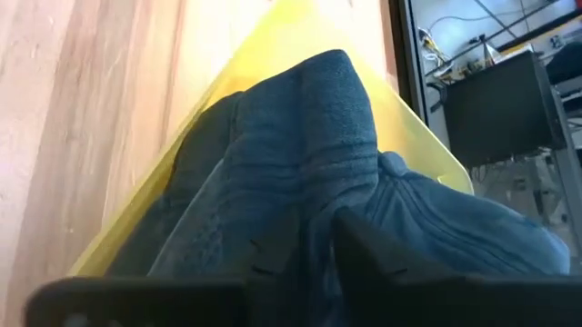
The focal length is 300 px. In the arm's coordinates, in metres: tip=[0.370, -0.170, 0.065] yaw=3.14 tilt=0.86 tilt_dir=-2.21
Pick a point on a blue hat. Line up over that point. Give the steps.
Blue hat: pixel (309, 154)
Spot straight below the gripper: (230, 229)
Gap right in the picture ≈ -0.009 m, after correcting for the viewing angle (in raw pixels, the point is right of the landing spot)
Gap up in the picture ≈ 0.020 m
Picture right, in the arm's axes = (cos(yaw), sin(yaw)) = (cos(3.14), sin(3.14)) = (-1.000, 0.002)
Picture up, in the arm's axes = (-sin(yaw), cos(yaw)) = (-0.002, -1.000)
Move = gap right × picture right + gap up × picture up = -0.009 × (-1.000, 0.002) + 0.020 × (-0.002, -1.000) = (0.009, -0.020) m
Target = tip + move = (0.370, -0.170) + (0.009, -0.020) = (0.379, -0.190) m
Distance to move = √(0.009² + (-0.020)²) = 0.022 m
Already lined up (within 0.02 m)? 0.022 ≥ 0.02, so no
